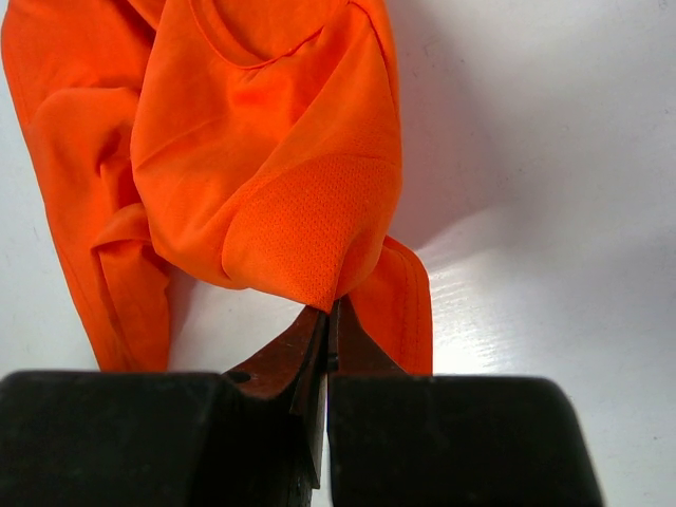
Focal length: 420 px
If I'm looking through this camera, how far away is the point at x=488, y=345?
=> 24.4 cm
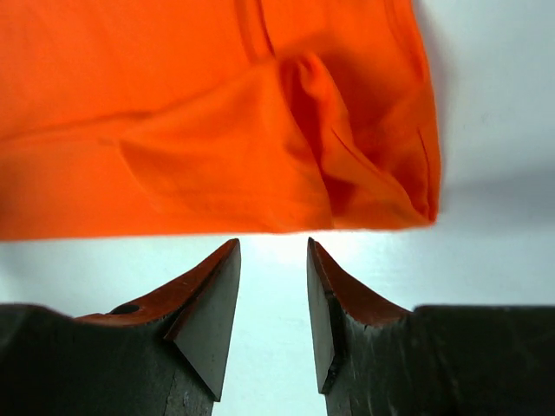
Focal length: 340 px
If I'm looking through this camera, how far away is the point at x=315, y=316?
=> 11.3 cm
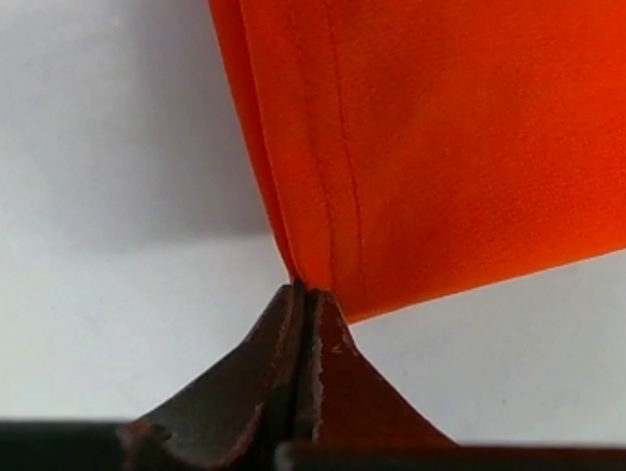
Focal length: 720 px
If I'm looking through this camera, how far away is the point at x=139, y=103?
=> 14.3 cm
